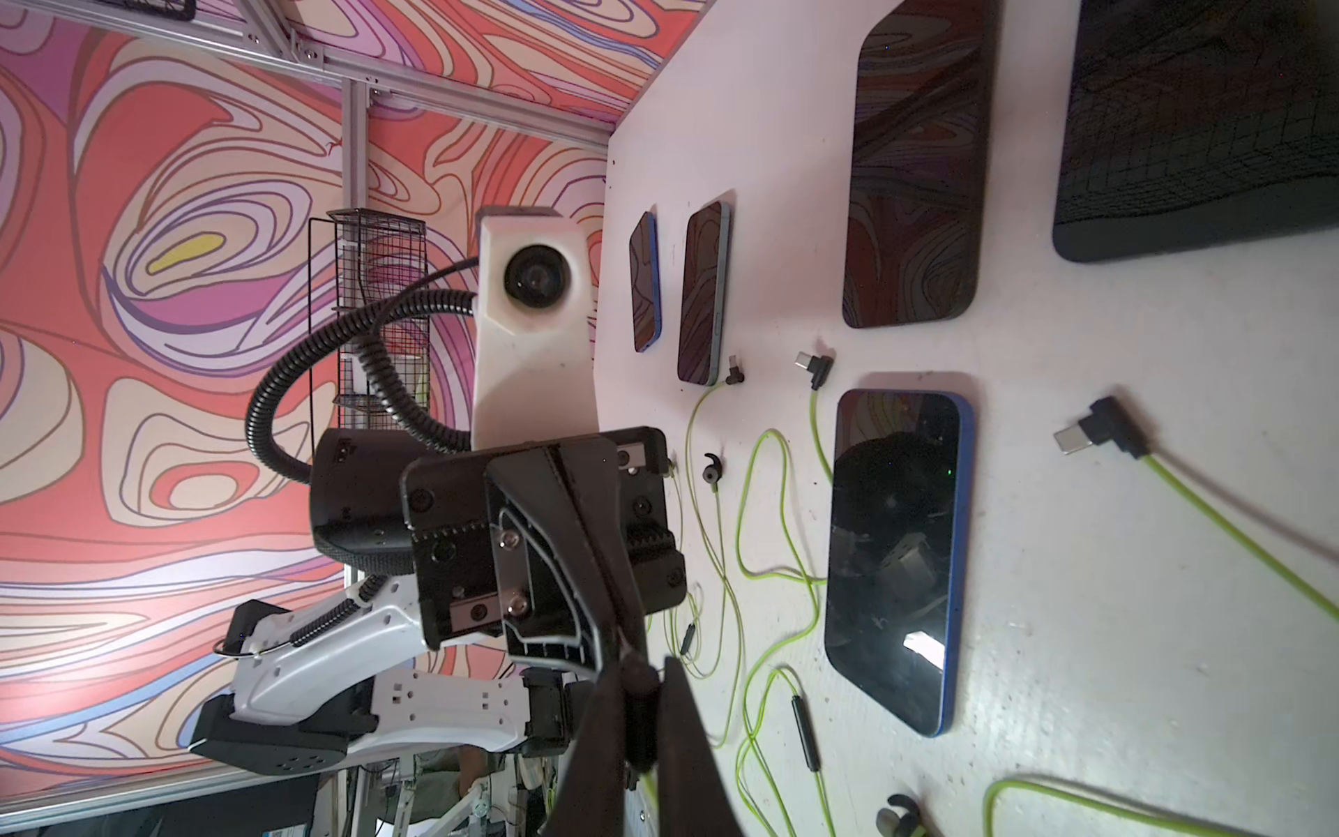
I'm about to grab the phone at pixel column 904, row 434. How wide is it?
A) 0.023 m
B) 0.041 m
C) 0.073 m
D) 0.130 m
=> C) 0.073 m
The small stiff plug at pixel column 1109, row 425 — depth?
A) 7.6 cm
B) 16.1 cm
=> B) 16.1 cm
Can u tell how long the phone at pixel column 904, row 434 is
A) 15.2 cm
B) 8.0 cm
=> A) 15.2 cm
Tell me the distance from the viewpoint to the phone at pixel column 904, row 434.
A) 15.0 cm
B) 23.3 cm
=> B) 23.3 cm
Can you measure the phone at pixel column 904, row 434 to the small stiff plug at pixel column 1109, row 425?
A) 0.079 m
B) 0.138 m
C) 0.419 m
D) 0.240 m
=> A) 0.079 m
